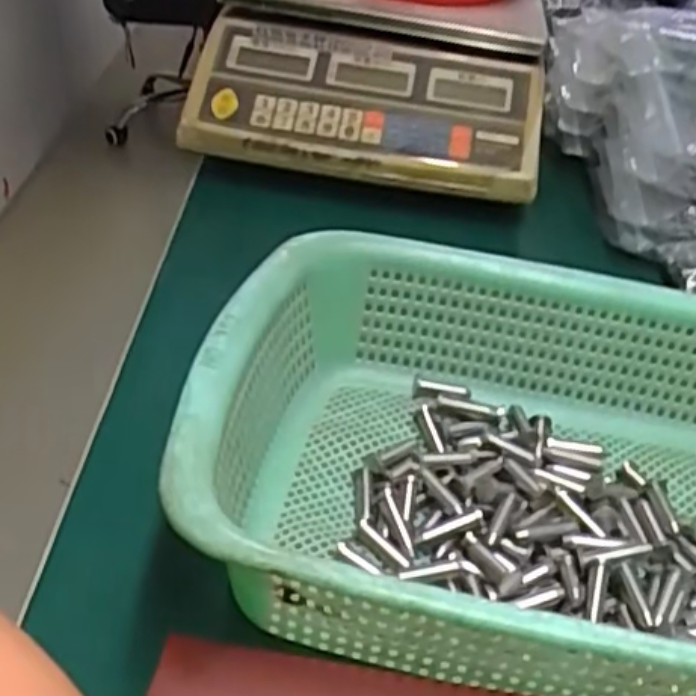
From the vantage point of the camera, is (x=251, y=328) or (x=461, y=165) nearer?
(x=251, y=328)

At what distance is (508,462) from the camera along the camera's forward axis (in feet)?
1.29

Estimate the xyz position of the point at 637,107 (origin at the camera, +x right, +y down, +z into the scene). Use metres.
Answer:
(0.204, -0.168, 0.598)

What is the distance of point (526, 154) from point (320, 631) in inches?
15.99

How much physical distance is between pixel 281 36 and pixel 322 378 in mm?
283

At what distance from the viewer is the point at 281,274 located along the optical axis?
37.6cm

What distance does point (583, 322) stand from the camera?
416 mm

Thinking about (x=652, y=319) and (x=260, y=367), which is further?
(x=652, y=319)

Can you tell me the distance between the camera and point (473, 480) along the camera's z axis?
37.7 centimetres

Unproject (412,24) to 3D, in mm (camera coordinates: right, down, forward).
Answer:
(47, -235, 630)

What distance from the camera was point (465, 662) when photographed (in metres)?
0.28

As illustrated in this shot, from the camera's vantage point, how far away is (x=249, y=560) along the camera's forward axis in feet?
0.82

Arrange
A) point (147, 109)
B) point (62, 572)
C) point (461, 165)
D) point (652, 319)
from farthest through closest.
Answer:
point (147, 109) > point (461, 165) > point (62, 572) > point (652, 319)

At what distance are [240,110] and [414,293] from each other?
24.2 centimetres

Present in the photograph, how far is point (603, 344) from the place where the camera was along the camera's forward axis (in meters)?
0.42

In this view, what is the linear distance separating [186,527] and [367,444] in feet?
0.52

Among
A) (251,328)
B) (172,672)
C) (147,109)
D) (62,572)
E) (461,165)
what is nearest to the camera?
(172,672)

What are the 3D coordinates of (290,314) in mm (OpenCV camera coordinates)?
(-26, -15, 386)

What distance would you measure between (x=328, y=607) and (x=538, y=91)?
46.7 centimetres

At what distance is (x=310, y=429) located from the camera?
1.316ft

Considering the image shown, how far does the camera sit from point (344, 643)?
0.29 meters

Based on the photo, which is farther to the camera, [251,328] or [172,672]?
[251,328]

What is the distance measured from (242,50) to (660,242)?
1.035 ft
